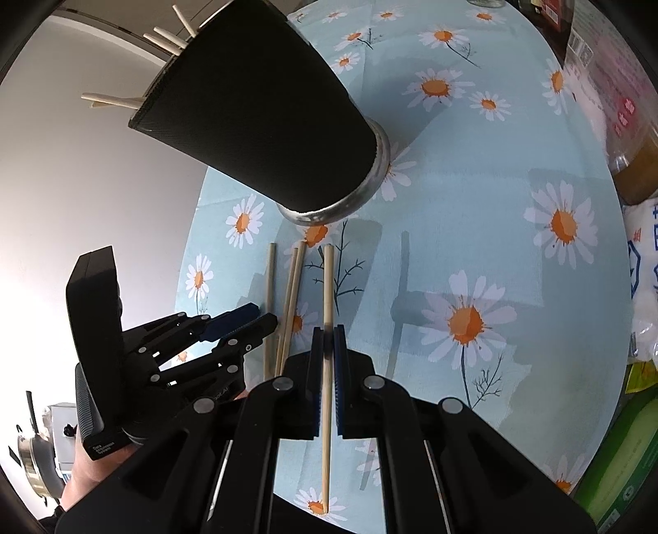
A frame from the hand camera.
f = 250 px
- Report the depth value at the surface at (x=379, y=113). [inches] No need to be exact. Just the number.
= 8
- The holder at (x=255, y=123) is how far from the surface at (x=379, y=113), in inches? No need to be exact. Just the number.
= 6
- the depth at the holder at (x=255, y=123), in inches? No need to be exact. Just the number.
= 4
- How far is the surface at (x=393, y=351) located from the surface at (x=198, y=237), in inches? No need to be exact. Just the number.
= 11
